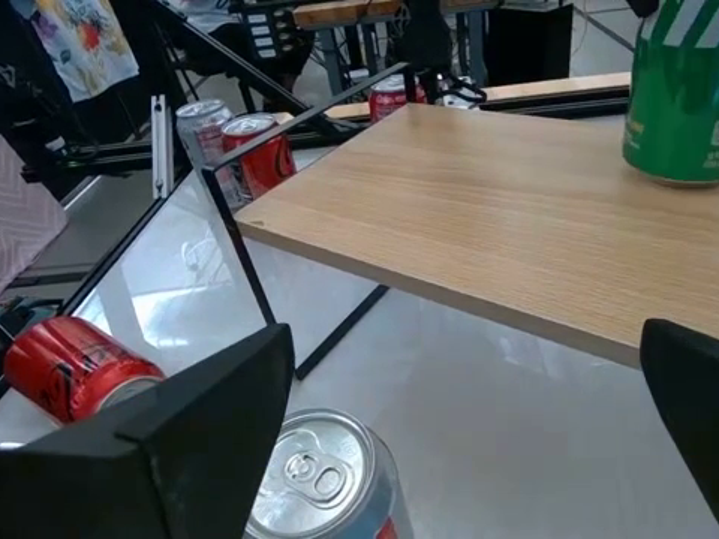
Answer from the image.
1. In the picture, would the silver can at pixel [328, 494] be moved right or left to get to the red Coke can at pixel [72, 369]?
left
2. Toward the red Coke can at pixel [72, 369] in the image: is the silver can at pixel [328, 494] moved up or down?
up
3. Looking at the silver can at pixel [328, 494], would the red Coke can at pixel [72, 369] have to come closer to the camera or go farther from it to end up there?
closer
